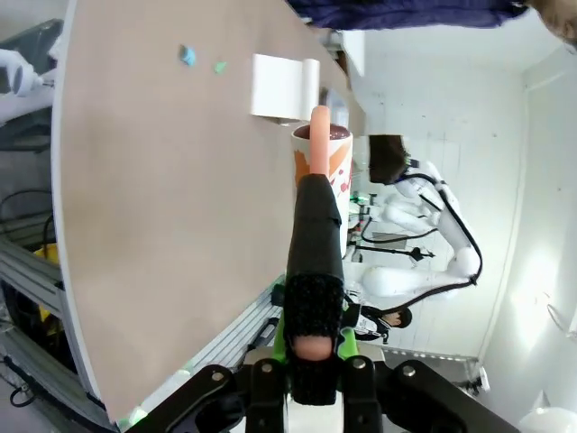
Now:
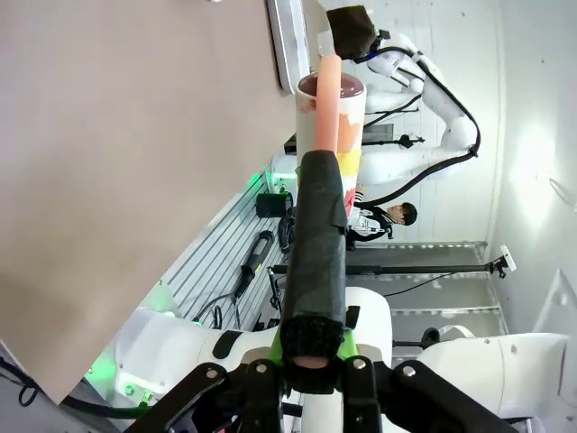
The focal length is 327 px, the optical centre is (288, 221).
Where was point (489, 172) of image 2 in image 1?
[491, 292]
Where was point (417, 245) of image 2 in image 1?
[410, 353]
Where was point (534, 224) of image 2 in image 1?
[527, 345]
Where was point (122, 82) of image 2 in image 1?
[211, 194]
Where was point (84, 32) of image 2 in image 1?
[194, 149]
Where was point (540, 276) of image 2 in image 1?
[524, 395]
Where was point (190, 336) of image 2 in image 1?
hidden
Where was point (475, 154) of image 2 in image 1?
[474, 283]
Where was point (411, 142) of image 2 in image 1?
[421, 255]
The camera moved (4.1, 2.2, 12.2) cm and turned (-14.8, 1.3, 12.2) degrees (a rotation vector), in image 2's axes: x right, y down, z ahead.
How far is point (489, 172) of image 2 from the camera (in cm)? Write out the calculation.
In image 1: (491, 292)
Lens distortion: too large to triangulate
Depth by eye ≈ 359.4 cm
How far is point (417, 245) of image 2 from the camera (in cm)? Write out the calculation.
In image 1: (410, 353)
Lens distortion: too large to triangulate
Depth by eye ≈ 439.9 cm
